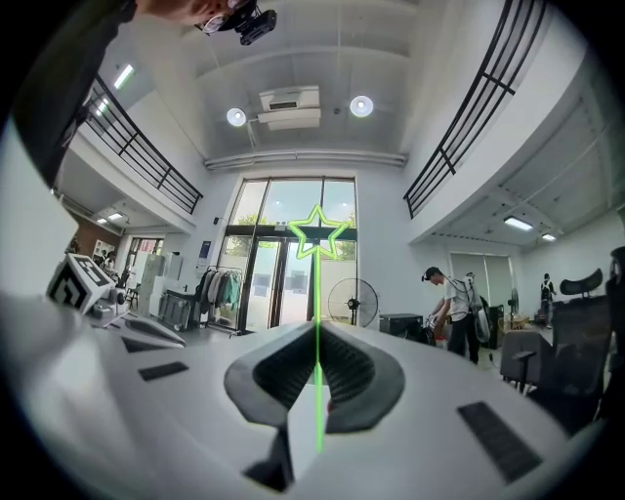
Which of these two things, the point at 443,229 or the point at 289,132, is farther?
the point at 289,132

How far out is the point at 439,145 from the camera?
1949 millimetres

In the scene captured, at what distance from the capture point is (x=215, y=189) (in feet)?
13.051

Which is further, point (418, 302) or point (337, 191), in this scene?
point (337, 191)

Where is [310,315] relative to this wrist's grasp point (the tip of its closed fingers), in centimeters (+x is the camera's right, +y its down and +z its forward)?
(-17.7, 140.7, 290.4)

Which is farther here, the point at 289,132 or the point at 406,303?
the point at 289,132

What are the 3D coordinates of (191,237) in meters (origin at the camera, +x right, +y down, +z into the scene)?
(-3.620, -0.302, 3.447)

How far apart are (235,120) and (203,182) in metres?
2.369

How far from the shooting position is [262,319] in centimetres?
306.3

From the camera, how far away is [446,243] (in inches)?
122.74

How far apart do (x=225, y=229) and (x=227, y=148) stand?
3354 mm

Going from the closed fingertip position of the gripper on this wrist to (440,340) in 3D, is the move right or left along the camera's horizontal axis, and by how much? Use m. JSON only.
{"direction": "right", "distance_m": 2.336}

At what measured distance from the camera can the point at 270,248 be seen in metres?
3.589

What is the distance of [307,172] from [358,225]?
2290mm

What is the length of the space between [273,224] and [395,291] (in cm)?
335.3

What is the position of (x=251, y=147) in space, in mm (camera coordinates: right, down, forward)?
(-2322, -3477, 4263)

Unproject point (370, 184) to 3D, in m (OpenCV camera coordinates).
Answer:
(1.455, -1.801, 3.812)

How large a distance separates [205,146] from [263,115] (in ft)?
7.979

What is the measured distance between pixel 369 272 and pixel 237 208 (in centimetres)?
406.9

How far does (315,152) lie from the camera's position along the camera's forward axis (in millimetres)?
3717

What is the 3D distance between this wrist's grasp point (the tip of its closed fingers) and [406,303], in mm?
3450

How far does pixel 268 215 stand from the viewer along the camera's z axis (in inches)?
154.41

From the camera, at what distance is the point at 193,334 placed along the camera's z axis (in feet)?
7.280

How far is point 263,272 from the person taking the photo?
3.400m

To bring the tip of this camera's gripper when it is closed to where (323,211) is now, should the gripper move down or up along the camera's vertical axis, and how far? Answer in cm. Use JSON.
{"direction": "up", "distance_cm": 104.8}
